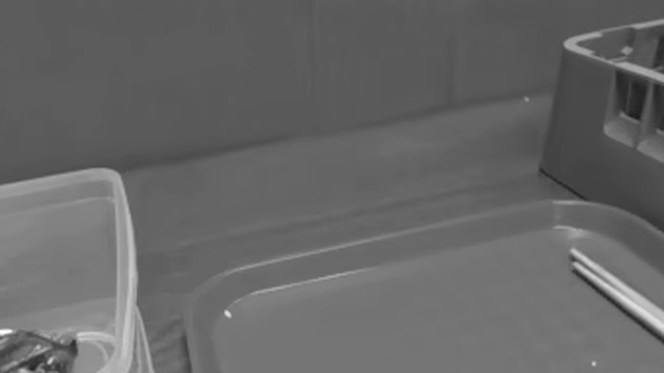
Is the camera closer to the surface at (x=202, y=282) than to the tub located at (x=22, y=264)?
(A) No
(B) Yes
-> A
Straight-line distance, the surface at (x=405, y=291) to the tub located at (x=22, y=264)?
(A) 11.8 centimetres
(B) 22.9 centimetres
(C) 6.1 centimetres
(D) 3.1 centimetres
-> B
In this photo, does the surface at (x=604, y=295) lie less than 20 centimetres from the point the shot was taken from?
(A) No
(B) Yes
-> A
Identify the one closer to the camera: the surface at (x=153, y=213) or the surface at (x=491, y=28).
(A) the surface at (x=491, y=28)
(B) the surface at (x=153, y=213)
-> B
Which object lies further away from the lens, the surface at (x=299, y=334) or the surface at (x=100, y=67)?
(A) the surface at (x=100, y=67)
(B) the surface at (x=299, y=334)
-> A
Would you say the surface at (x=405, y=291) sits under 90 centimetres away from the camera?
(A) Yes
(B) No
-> A
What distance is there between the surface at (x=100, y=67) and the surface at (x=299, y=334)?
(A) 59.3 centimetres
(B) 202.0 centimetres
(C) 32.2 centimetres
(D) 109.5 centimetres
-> C
